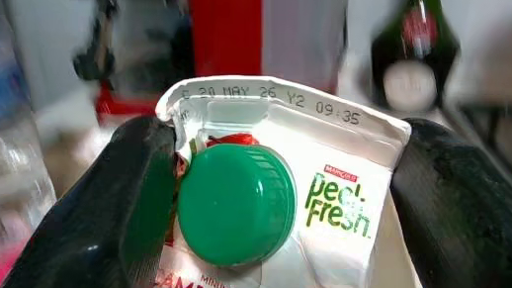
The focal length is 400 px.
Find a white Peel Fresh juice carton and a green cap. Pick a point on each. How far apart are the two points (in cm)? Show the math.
White Peel Fresh juice carton: pixel (336, 204), depth ≈ 9.0 cm
Green cap: pixel (234, 204), depth ≈ 8.2 cm
Gap across the image ≈ 2.3 cm
Depth gap = 9.0 - 8.2 = 0.8 cm
Straight-line distance = sqrt(gap across the image^2 + depth gap^2) = sqrt(2.3^2 + 0.8^2) = 2.4 cm
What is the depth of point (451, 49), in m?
0.433
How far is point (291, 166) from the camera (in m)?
0.094
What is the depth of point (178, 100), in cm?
9.7
